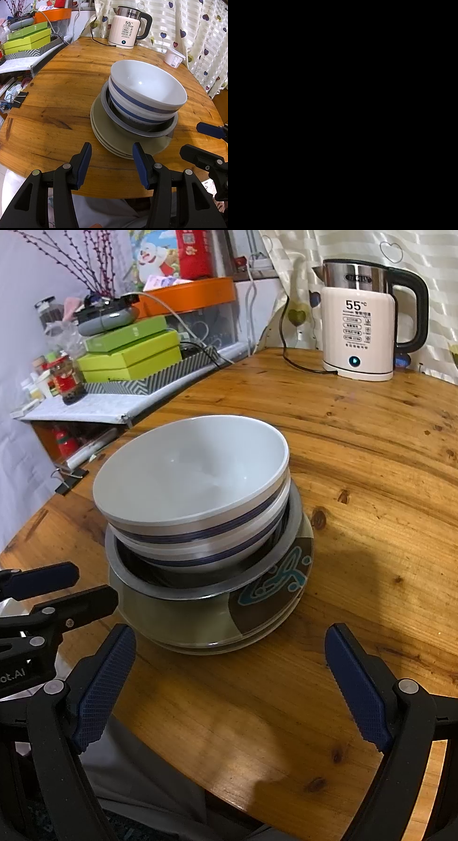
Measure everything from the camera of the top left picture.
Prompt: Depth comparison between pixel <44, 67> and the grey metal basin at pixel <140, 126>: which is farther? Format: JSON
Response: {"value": "pixel <44, 67>"}

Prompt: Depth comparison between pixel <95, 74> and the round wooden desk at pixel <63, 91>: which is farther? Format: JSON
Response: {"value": "pixel <95, 74>"}

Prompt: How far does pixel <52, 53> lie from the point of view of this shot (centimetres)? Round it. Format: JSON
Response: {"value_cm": 41}

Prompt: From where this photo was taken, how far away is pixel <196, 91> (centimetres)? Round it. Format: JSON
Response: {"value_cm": 39}

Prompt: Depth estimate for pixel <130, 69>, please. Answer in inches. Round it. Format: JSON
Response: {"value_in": 6}

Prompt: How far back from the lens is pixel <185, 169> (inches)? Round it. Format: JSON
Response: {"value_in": 6}

